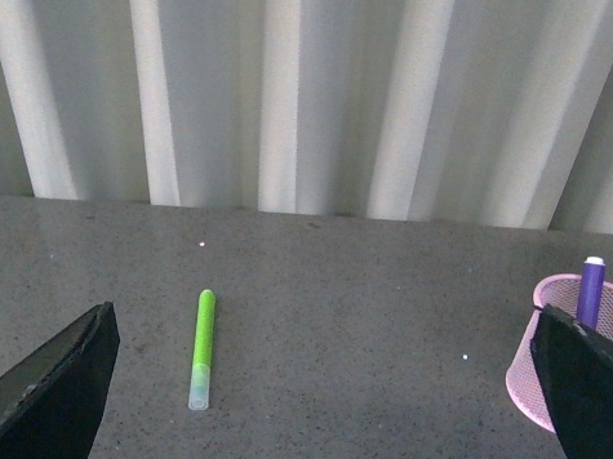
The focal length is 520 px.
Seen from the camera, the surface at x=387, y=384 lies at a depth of 0.452 m.
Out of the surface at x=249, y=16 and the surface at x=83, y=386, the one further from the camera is the surface at x=249, y=16.
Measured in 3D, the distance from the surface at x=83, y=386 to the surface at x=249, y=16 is 0.553 m.
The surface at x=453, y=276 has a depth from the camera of 0.596 m.
